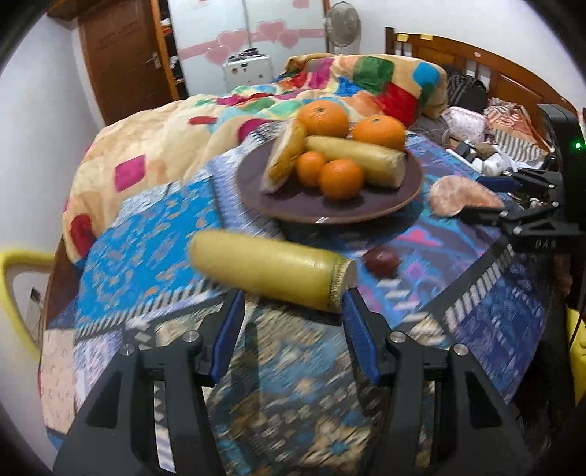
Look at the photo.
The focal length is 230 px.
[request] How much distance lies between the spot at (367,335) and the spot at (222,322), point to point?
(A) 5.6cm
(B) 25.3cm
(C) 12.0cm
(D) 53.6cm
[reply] A
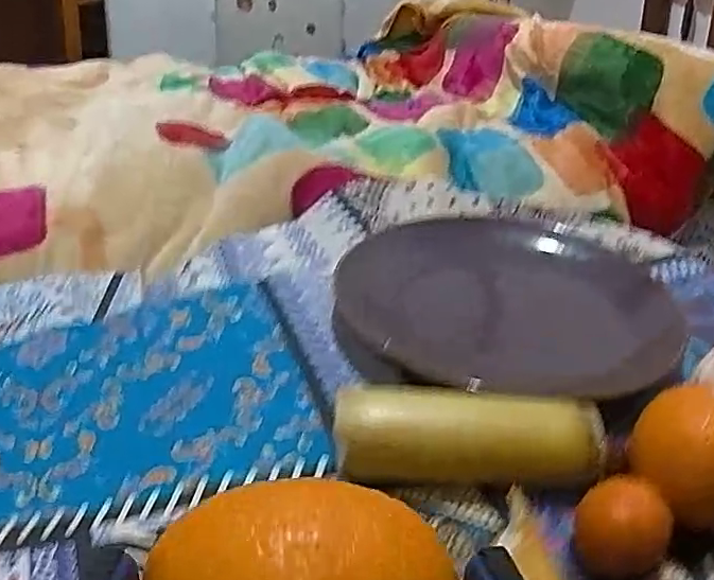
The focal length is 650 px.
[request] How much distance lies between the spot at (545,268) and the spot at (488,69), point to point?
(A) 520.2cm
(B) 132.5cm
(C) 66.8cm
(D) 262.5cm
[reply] C
